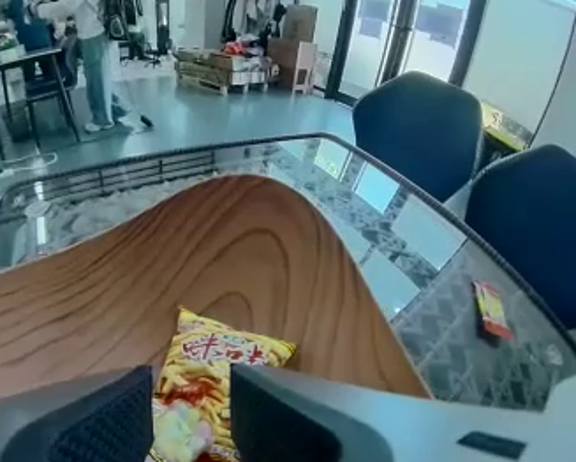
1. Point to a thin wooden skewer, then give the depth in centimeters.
I don't see the thin wooden skewer anywhere in the frame.
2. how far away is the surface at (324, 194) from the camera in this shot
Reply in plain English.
Somewhere near 40.5 cm.
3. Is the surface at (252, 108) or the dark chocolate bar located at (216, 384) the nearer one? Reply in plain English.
This photo doesn't show any dark chocolate bar.
